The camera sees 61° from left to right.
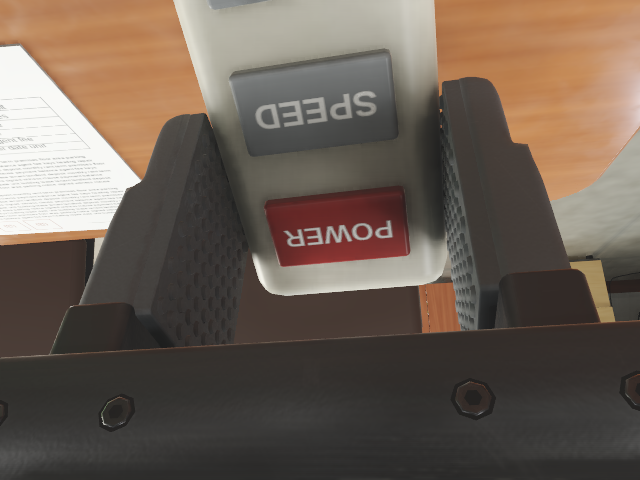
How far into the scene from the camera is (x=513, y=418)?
5.9 cm

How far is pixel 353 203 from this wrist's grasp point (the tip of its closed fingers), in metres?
0.015

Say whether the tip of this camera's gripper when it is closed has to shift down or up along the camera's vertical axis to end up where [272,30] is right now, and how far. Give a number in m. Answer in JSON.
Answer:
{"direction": "up", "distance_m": 0.021}

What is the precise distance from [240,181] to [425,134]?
0.042 meters

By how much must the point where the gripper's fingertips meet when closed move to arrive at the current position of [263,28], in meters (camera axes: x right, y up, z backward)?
(-0.014, 0.021, 0.027)

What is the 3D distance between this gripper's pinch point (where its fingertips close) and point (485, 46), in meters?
0.250

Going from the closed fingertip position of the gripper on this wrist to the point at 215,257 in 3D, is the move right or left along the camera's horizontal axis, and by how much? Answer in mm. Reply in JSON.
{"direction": "left", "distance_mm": 25}

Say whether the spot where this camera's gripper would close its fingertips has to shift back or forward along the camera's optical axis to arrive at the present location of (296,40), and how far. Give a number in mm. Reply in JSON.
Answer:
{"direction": "back", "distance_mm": 26}

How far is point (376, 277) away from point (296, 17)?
2.52 inches

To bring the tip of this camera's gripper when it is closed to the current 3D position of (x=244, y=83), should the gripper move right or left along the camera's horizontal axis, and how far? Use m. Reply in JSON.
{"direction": "left", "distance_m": 0.018}

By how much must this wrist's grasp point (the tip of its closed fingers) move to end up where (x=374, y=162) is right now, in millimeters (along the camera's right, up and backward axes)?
(8, -2, 13)

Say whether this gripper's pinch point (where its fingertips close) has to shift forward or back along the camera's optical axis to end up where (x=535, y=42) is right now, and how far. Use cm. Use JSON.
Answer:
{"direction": "forward", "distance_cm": 20.4}

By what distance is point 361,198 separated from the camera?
0.393 ft

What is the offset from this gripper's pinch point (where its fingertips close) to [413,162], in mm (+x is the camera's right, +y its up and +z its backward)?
(17, -2, 13)

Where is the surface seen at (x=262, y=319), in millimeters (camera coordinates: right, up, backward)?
(-92, -127, -873)

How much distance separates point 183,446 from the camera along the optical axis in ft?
0.209

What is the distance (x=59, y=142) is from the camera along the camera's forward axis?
425 millimetres

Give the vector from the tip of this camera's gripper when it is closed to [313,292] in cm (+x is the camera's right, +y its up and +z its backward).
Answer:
(-0.5, -3.2, -1.2)

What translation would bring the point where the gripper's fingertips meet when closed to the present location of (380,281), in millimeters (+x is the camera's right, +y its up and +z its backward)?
(12, -29, -7)
